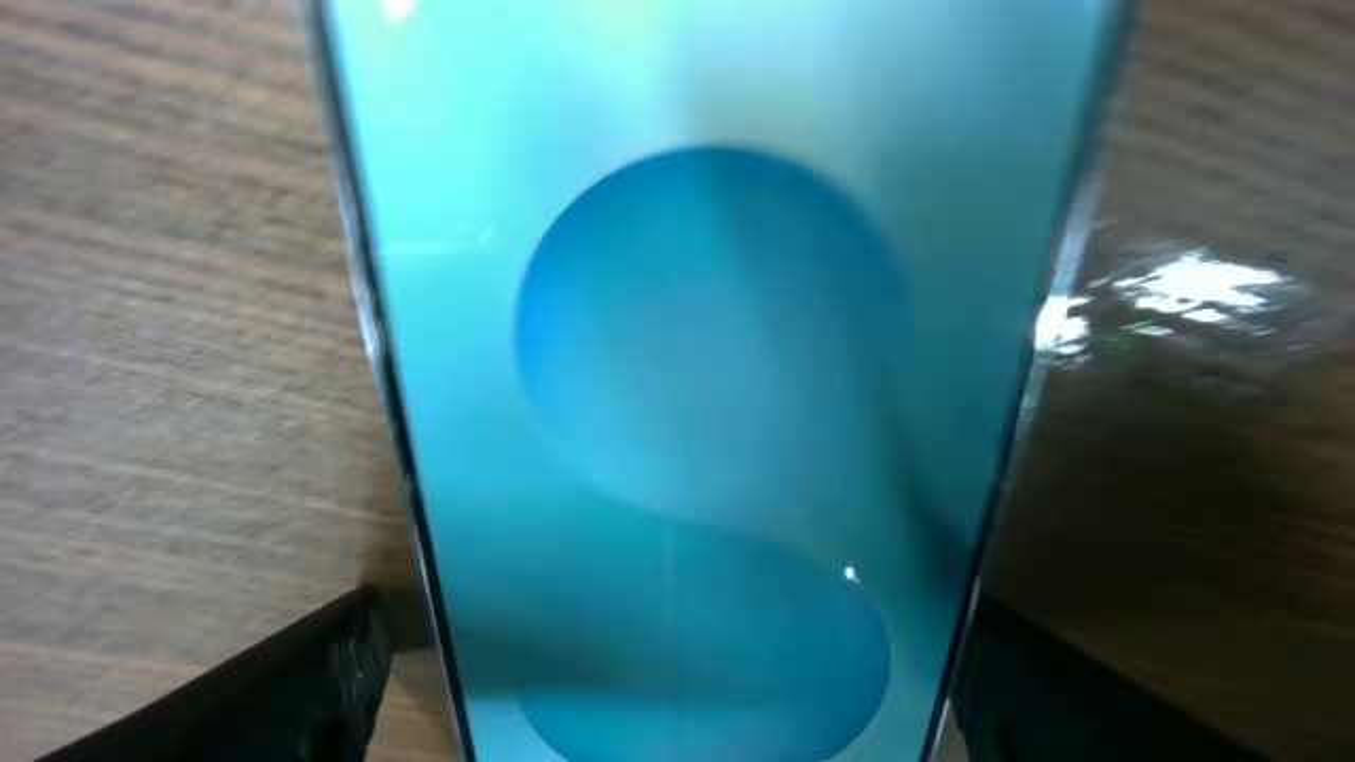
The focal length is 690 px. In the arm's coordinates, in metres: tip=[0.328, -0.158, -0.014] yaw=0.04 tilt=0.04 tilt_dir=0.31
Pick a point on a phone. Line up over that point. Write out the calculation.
Phone: at (678, 318)
Where the gripper would land: (672, 626)
Offset right in the picture ~ 0.001 m
Offset up in the picture ~ 0.046 m
Picture right, in the arm's axes = (cos(yaw), sin(yaw)) = (cos(0.04), sin(0.04)) = (0.999, 0.040)
Picture up, in the arm's axes = (-sin(yaw), cos(yaw)) = (-0.040, 0.999)
Move = offset right * picture right + offset up * picture up = 0.001 * (0.999, 0.040) + 0.046 * (-0.040, 0.999) = (-0.001, 0.046) m
Goal = tip + move = (0.328, -0.158) + (-0.001, 0.046) = (0.327, -0.112) m
Length of the move = sqrt((-0.001)**2 + 0.046**2) = 0.046 m
Lined up before moving (within 0.02 m)? 0.046 >= 0.02, so no
